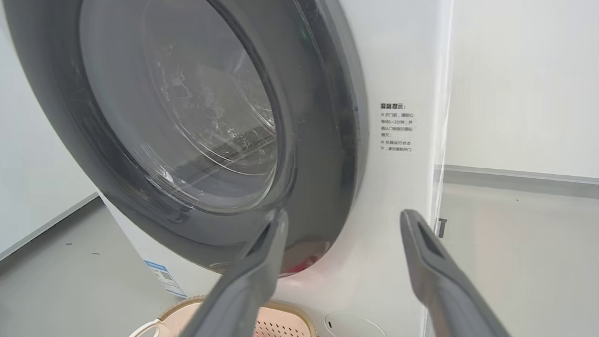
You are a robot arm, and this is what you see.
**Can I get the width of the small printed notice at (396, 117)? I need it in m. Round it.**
0.03 metres

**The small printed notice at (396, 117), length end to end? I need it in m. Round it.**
0.04 metres

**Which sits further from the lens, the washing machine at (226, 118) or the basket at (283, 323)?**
the basket

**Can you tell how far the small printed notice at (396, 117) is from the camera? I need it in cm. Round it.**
25 centimetres

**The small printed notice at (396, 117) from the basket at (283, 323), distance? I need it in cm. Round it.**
39 centimetres

